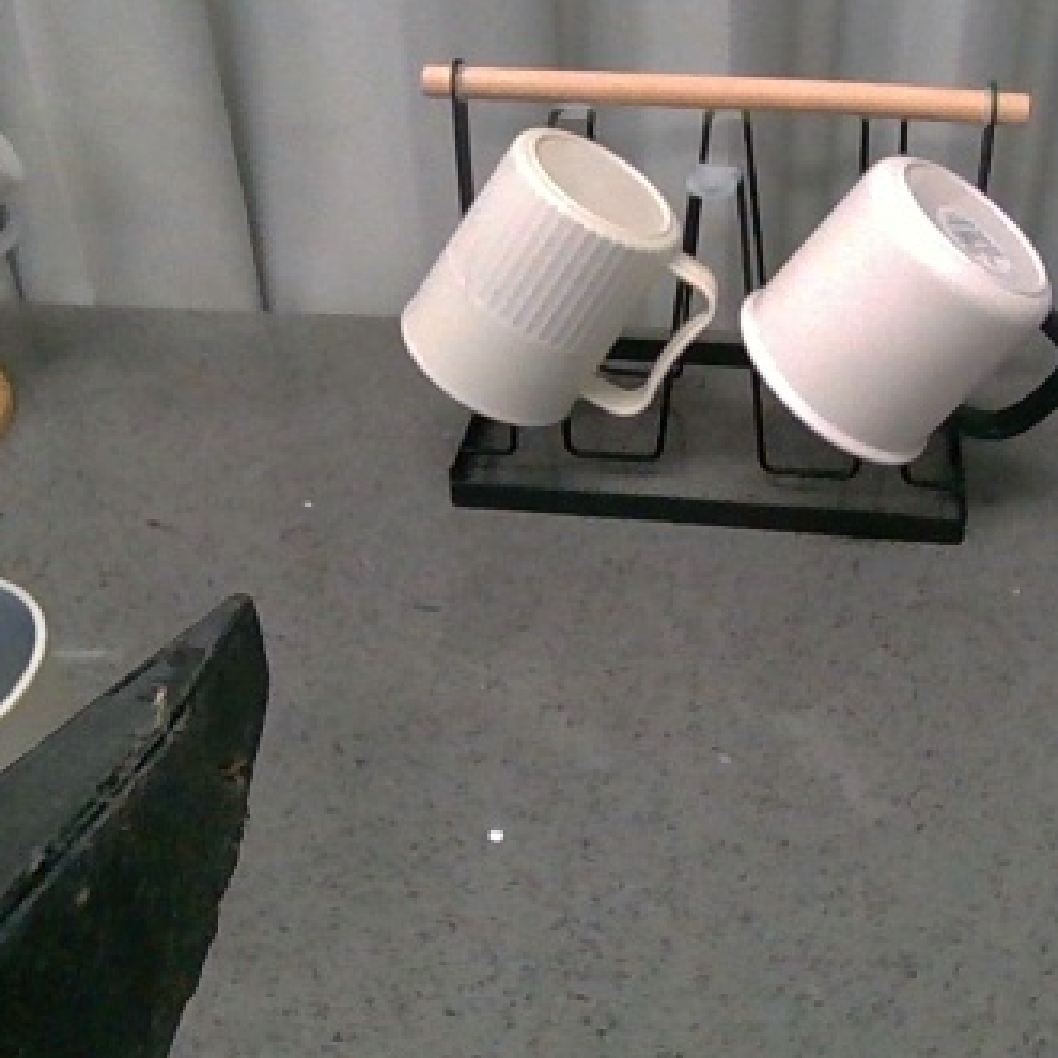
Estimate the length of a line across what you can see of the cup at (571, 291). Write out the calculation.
Real span ≈ 11.3 cm
Edge pixels: (490, 414), (646, 180)
Span in pixels = √((646 − 490)² + (414 − 180)²) = 281 px
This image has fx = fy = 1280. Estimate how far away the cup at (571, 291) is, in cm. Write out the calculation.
Depth = focal length × real span / span in pixels = 1280 × 11.3 / 281 = 51.5 cm
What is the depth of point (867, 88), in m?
0.515
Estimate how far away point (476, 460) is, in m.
0.583
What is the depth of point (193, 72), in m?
0.645
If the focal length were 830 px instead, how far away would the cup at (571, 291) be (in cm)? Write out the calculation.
Depth = focal length × real span / span in pixels = 830 × 11.3 / 281 = 33.4 cm
